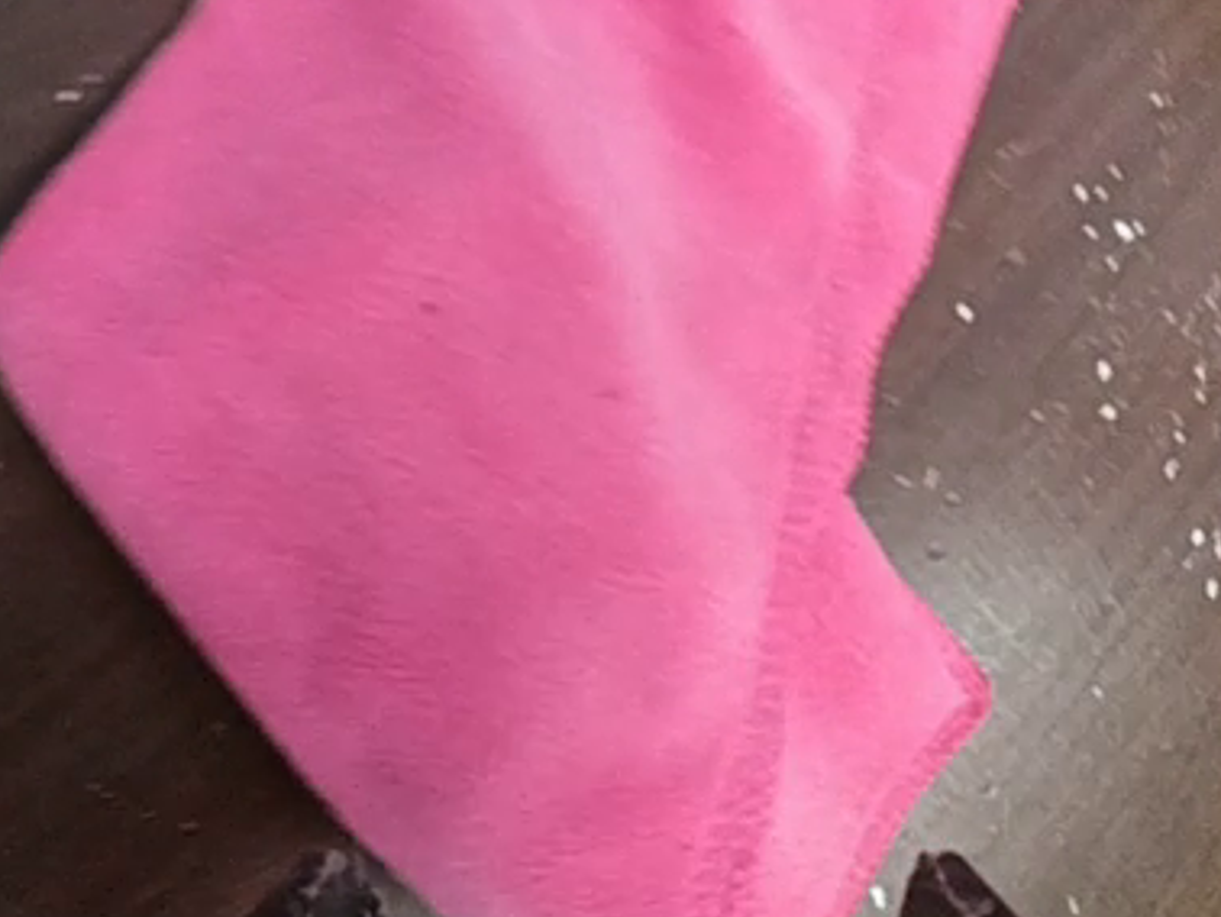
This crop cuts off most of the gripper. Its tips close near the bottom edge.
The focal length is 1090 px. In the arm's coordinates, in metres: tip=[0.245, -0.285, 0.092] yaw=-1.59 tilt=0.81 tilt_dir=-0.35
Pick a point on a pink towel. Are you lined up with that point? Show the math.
Pink towel: at (444, 321)
Where the gripper would land if lowered vertically: (508, 846)
Gap right in the image ≈ -0.011 m
Gap up in the image ≈ 0.078 m
Image right, in the arm's axes = (cos(yaw), sin(yaw)) = (cos(-1.59), sin(-1.59)) = (-0.019, -1.000)
Image up, in the arm's axes = (-sin(yaw), cos(yaw)) = (1.000, -0.019)
Move = gap right × image right + gap up × image up = -0.011 × (-0.019, -1.000) + 0.078 × (1.000, -0.019) = (0.078, 0.010) m
Goal = tip + move = (0.245, -0.285) + (0.078, 0.010) = (0.323, -0.275) m
Length of the move = √(0.078² + 0.010²) = 0.079 m
Lined up (within 0.02 m)? 0.079 ≥ 0.02, so no
